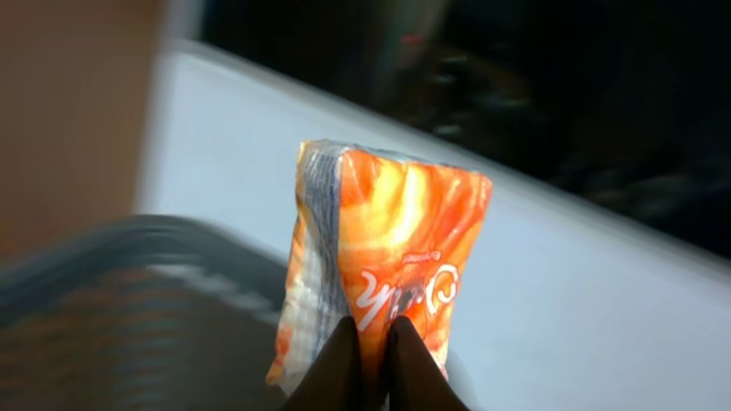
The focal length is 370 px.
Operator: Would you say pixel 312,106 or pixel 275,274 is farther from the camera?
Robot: pixel 312,106
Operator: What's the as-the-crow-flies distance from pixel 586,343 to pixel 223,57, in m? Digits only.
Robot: 0.693
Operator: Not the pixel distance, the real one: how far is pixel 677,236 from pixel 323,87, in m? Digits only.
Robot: 0.559
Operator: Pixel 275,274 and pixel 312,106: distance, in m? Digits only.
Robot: 0.299
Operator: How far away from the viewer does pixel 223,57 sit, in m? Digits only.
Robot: 0.567
